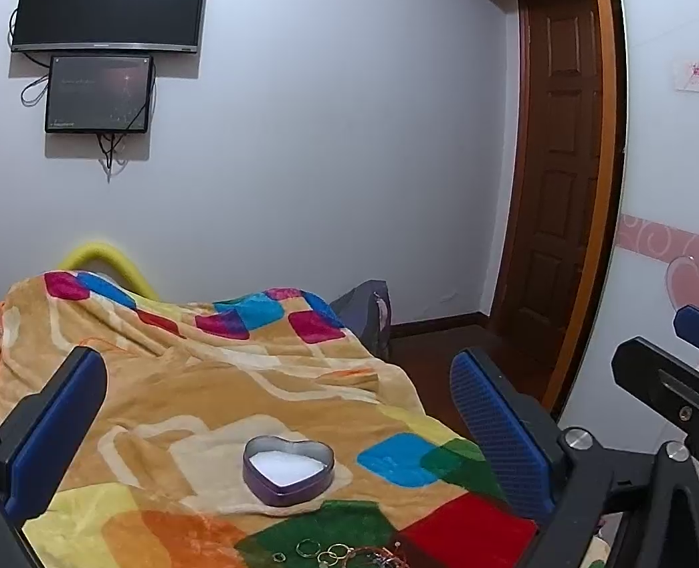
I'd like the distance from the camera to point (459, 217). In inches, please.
~86 inches.
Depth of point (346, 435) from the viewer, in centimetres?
~52 centimetres.
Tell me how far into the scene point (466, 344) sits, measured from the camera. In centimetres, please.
~222 centimetres.
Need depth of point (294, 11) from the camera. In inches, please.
~56 inches.
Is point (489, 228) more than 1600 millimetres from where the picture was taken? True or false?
True.
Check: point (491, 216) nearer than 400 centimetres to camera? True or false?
True.
